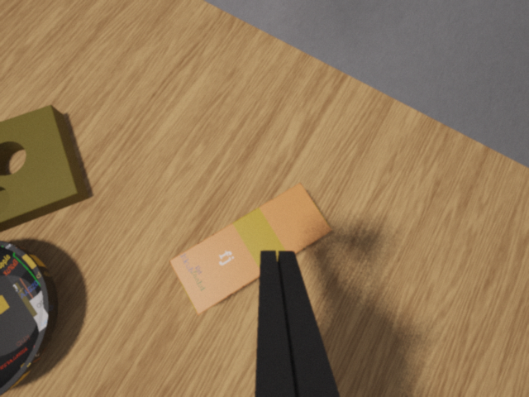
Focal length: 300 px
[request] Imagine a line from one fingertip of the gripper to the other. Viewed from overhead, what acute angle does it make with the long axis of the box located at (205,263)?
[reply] approx. 32°
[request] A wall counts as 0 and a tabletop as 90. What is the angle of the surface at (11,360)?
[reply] approx. 61°
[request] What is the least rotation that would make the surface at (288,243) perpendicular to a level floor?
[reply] approx. 90°
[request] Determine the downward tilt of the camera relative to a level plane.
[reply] approx. 76°
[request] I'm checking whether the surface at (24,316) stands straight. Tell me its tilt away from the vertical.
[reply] approx. 90°
